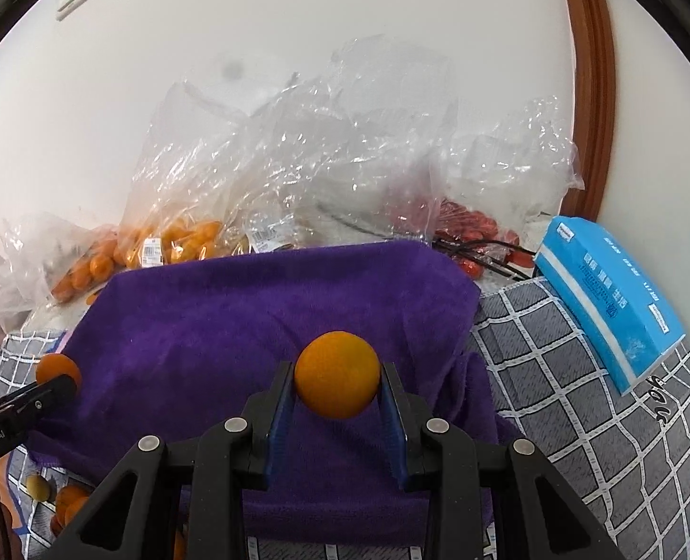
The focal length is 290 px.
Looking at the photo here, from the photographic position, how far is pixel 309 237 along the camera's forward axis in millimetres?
268

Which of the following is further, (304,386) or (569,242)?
(569,242)

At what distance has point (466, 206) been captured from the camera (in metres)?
0.31

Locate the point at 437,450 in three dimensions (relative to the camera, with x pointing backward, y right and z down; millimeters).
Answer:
(-67, 25, 45)

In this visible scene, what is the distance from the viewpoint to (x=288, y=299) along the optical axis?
0.804 ft

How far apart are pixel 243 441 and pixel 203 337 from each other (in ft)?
0.57

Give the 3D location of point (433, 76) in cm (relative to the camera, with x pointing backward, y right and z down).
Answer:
(-15.4, 5.9, -13.6)

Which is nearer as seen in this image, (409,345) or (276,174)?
(409,345)

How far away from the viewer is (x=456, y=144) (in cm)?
33.0

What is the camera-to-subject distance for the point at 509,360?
0.18 m

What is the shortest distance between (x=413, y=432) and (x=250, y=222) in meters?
0.26

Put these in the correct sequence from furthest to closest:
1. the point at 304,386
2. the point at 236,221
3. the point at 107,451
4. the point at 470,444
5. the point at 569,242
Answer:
the point at 236,221 > the point at 569,242 > the point at 107,451 > the point at 304,386 > the point at 470,444

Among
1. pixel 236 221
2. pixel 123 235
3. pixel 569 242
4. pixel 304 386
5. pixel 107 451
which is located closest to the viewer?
pixel 304 386

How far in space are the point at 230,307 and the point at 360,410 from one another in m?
0.18

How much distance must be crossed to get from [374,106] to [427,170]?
7.3 centimetres

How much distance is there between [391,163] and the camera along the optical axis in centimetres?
21.8

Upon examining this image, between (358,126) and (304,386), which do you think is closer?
(304,386)

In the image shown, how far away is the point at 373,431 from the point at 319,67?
37.8 cm

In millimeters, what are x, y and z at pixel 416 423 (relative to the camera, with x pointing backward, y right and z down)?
(-77, 21, 42)

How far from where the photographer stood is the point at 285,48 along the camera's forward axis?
0.27 m

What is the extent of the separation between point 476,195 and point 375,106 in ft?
0.61

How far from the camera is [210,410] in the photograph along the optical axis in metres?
0.17

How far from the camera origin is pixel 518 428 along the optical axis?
13.1 cm
